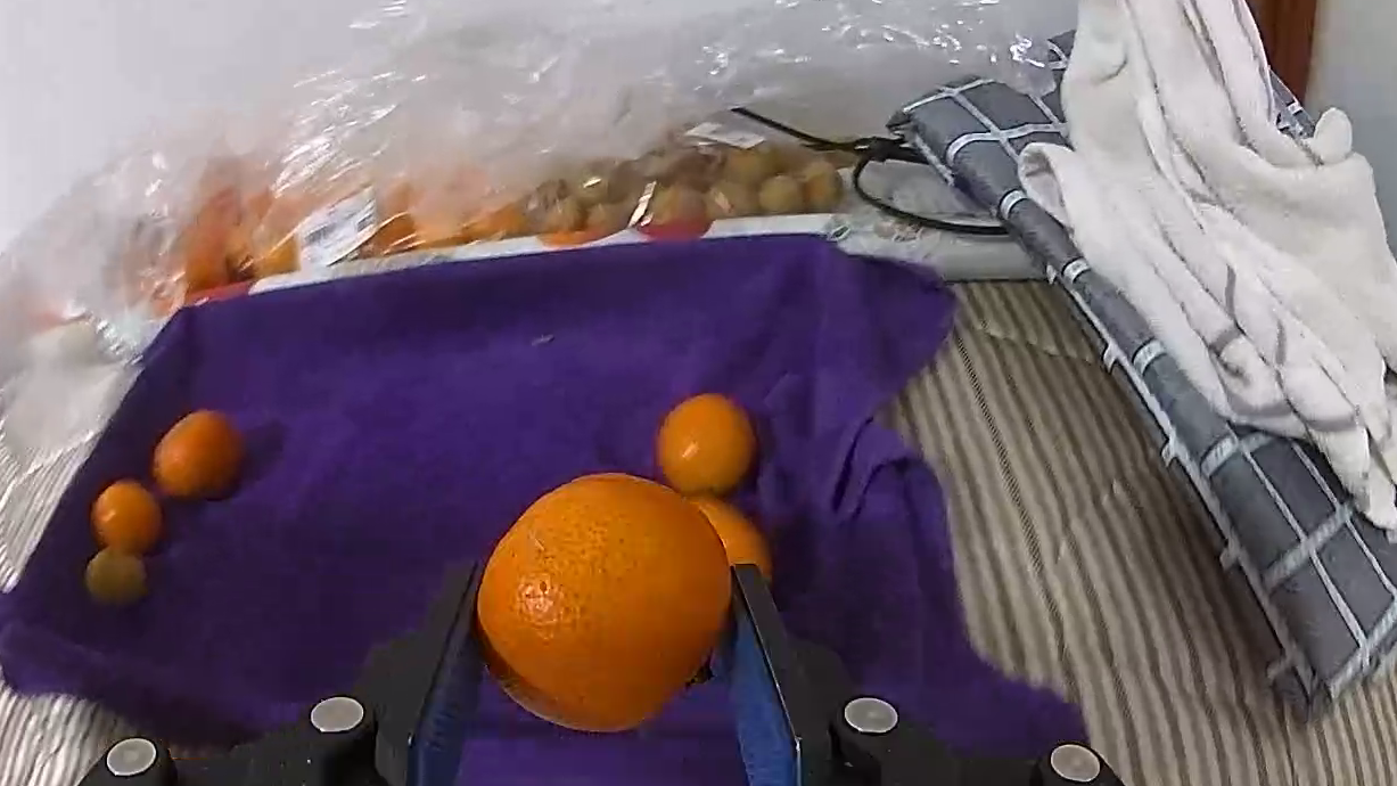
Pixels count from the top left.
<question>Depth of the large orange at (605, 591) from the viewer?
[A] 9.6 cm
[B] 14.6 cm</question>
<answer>A</answer>
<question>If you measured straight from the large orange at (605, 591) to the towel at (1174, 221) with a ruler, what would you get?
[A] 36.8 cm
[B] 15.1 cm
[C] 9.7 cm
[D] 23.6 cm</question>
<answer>D</answer>
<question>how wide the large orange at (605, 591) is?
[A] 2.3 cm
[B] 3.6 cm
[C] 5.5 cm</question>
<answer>B</answer>
